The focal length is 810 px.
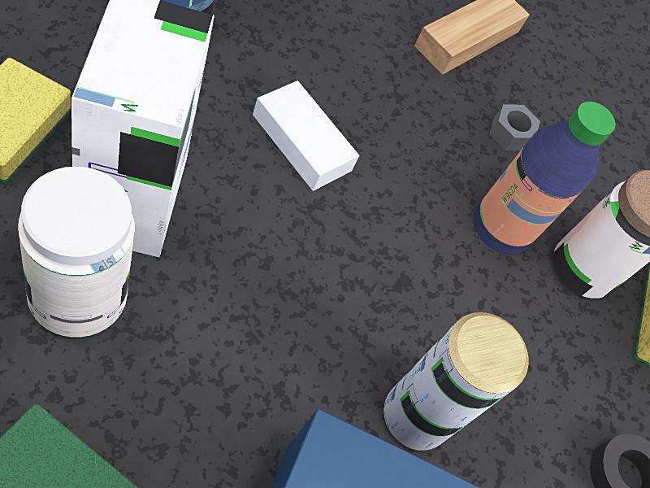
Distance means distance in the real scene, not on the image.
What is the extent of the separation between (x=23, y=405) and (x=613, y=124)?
457 millimetres

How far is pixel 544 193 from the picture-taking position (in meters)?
0.627

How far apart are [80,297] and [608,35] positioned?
25.71 inches

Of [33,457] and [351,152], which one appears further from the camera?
[351,152]

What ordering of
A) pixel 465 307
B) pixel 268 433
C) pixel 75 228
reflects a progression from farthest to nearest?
pixel 465 307, pixel 268 433, pixel 75 228

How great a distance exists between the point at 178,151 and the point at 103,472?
0.670ft

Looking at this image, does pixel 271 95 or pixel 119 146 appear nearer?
pixel 119 146

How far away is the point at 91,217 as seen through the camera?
48.5cm

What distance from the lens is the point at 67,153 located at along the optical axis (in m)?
0.643

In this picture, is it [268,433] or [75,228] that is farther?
[268,433]

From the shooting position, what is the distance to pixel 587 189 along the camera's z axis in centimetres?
76.7

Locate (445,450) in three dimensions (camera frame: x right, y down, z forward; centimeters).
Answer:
(8.9, 15.3, 60.1)

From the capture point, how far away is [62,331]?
1.828 feet

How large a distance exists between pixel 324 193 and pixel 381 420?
0.650 ft

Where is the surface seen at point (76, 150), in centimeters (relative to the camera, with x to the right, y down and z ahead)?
(-15.7, -5.9, 51.5)

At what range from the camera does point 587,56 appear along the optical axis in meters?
0.862

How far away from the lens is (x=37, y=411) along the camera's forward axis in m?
0.511

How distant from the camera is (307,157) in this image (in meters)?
0.669

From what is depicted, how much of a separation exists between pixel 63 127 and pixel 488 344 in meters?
0.380

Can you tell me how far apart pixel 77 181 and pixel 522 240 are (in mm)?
371

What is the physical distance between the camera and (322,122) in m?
0.692

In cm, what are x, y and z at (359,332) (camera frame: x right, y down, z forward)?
(2.7, 6.8, 63.1)

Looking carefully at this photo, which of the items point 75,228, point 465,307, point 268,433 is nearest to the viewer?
point 75,228
